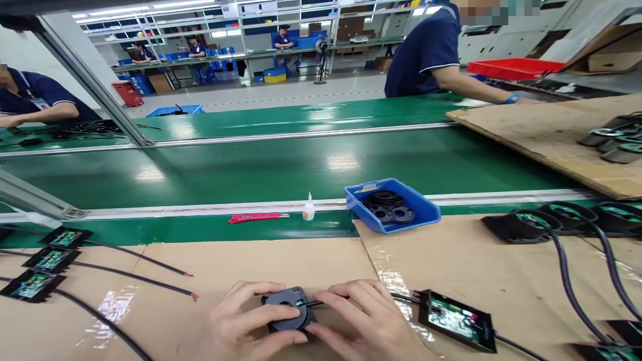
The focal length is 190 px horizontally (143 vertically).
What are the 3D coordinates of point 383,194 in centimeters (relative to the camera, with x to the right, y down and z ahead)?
(12.5, 4.2, 45.2)

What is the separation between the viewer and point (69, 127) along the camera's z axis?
697 mm

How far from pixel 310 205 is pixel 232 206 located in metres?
0.188

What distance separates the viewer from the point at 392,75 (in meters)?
1.208

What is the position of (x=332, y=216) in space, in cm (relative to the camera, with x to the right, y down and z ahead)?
(2.2, 10.5, 43.1)

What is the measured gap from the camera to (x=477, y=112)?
873mm

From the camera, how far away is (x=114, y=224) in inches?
12.79

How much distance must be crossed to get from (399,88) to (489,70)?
0.860 metres

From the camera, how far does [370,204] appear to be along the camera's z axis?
1.417ft

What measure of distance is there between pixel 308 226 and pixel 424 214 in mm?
214

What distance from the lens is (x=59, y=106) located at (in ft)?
2.279

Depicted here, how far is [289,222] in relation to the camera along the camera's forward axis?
0.404 meters

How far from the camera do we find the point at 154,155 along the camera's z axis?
662mm

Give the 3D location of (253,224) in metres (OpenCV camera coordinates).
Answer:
(-0.144, 0.128, 0.384)

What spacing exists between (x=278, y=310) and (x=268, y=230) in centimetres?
20.6

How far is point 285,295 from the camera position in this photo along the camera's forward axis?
0.224 metres
